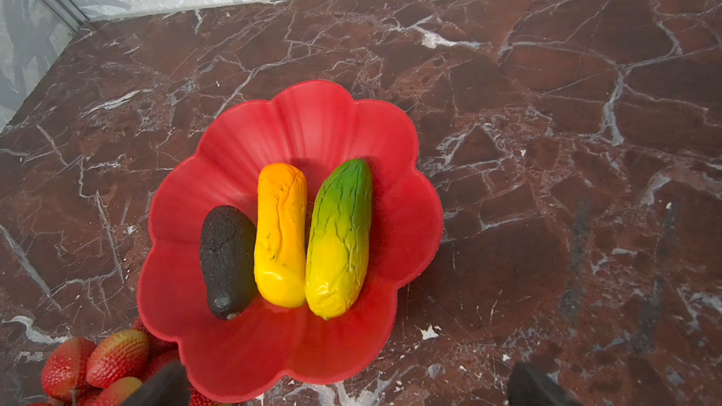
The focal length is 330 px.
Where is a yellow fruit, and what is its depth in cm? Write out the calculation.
Location: (281, 180)
Edge pixels: (279, 305), (281, 163)
Size in the image = √((281 − 279)² + (305 − 163)²) = 142 px
Physical size ≈ 11.5 cm
Distance from the camera = focal length × physical size / size in the image = 330 × 11.5 / 142 = 26.7 cm
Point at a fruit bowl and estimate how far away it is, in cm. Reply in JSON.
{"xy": [310, 128], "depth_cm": 32.8}
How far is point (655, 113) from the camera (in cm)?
27.1
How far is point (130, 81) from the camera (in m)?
0.50
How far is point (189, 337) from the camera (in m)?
0.24
